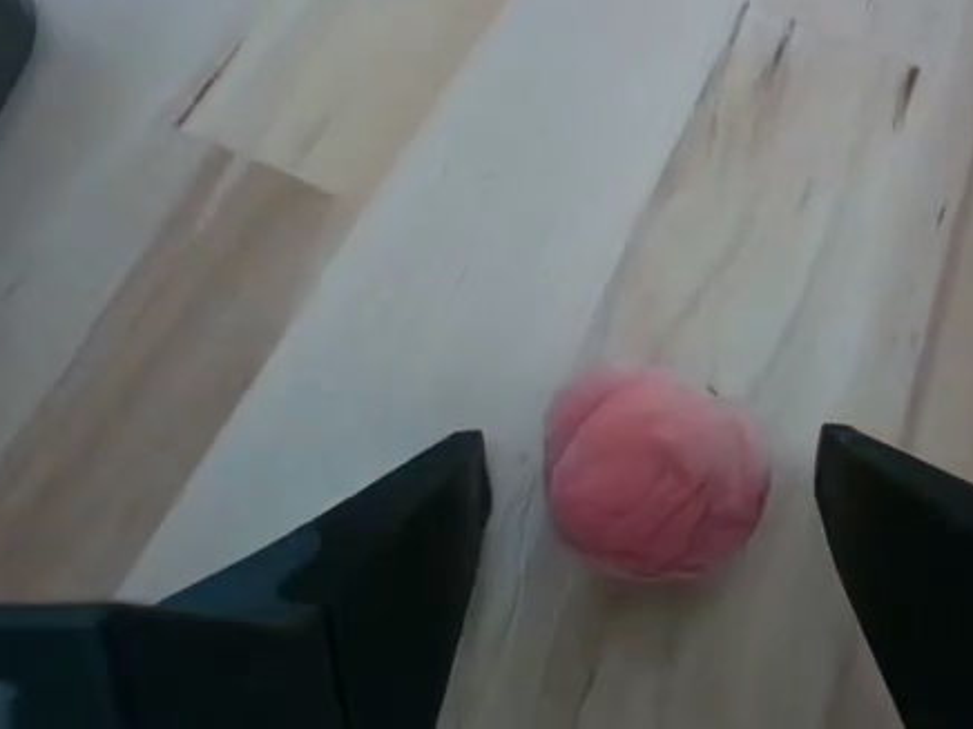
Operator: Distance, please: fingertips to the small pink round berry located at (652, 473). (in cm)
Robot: 1.8 centimetres
